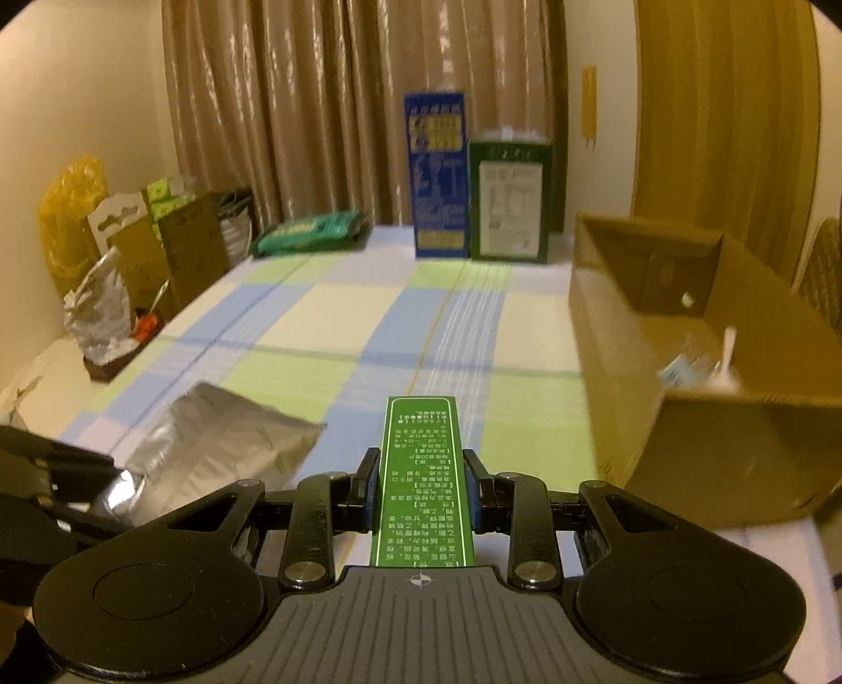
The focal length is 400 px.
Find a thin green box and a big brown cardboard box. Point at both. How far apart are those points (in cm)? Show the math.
Thin green box: pixel (421, 473), depth: about 11.5 cm
Big brown cardboard box: pixel (700, 421), depth: about 16.2 cm
Difference across the image: about 14.3 cm
Depth difference = 16.2 - 11.5 = 4.7 cm
Distance = sqrt(difference across the image^2 + depth difference^2) = sqrt(14.3^2 + 4.7^2) = 15.1 cm
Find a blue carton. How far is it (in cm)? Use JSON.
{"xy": [436, 174], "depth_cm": 54.7}
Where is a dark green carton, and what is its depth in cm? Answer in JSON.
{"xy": [509, 202], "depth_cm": 54.3}
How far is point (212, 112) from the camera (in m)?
1.396
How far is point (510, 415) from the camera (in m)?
0.341
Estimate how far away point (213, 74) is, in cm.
126.2
